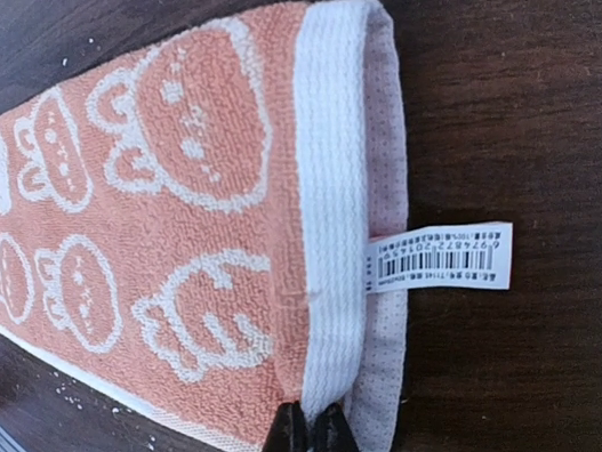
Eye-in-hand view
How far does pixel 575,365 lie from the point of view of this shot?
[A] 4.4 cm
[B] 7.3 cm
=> [B] 7.3 cm
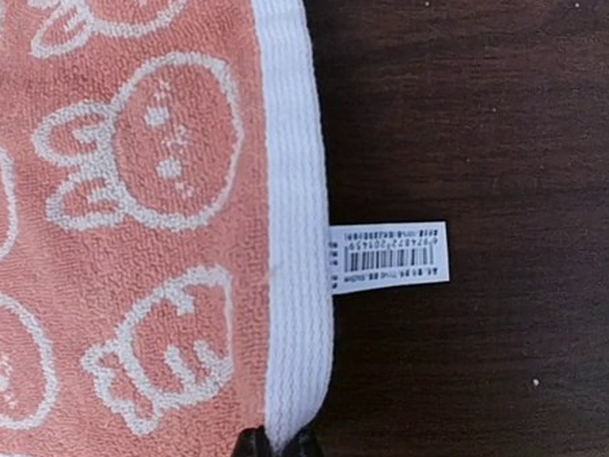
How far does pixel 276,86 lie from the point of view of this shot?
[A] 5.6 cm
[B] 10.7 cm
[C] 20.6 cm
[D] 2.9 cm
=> [B] 10.7 cm
